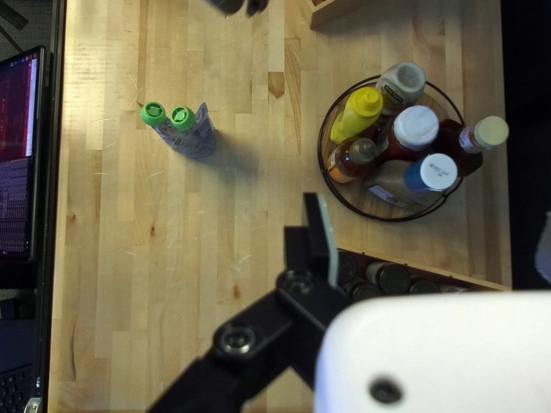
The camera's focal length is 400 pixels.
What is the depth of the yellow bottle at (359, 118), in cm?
52.9
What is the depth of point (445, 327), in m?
0.084
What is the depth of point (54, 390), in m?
0.654
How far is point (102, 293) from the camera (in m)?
0.667
